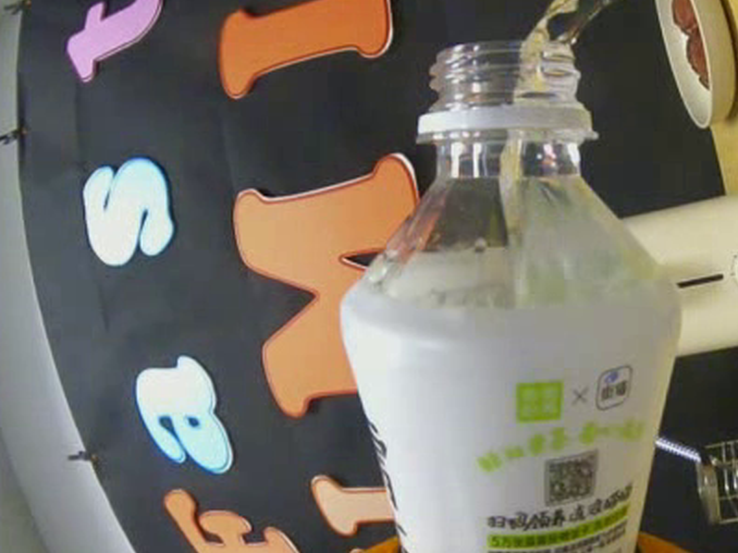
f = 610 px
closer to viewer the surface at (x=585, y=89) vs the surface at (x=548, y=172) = surface at (x=548, y=172)
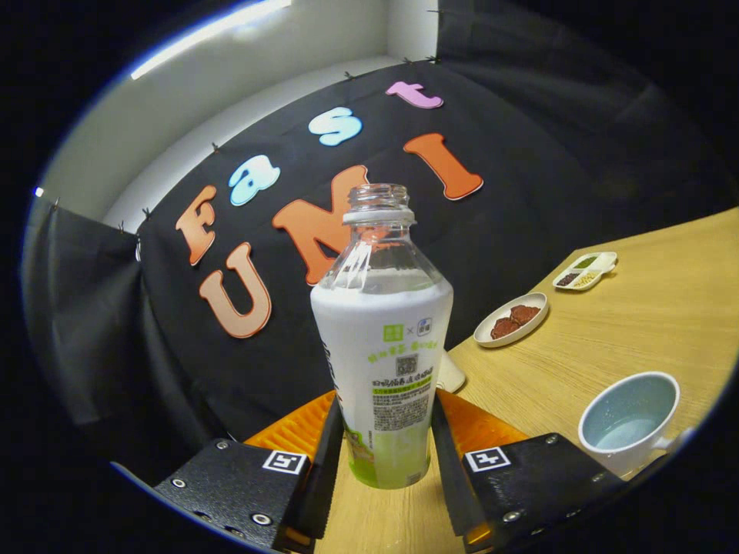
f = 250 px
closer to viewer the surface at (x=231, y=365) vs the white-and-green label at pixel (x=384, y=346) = white-and-green label at pixel (x=384, y=346)
